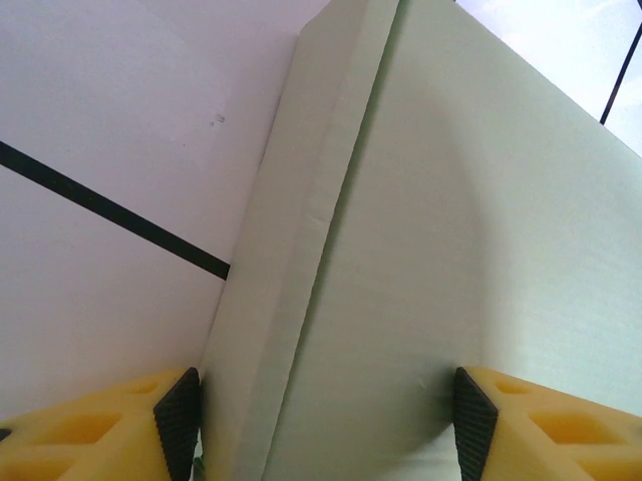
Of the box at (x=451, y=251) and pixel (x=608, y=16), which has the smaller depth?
box at (x=451, y=251)

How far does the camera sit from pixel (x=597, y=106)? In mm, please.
174

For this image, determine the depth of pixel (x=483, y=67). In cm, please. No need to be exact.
9

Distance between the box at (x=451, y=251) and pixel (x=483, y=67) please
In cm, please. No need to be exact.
4

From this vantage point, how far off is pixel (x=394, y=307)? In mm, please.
84

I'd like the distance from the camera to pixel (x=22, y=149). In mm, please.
78

